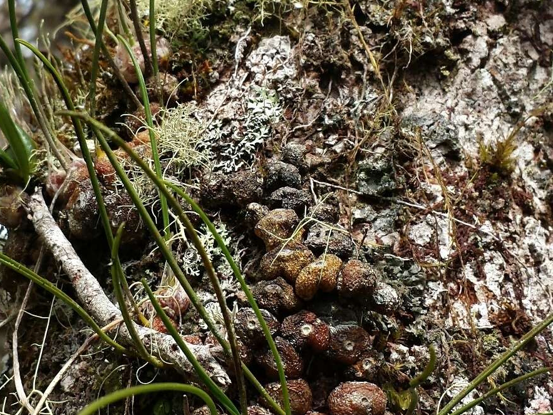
Give me a length estimate for the bare branch at (x=105, y=306).
1: 3.8 in 2: 6.0 in
1
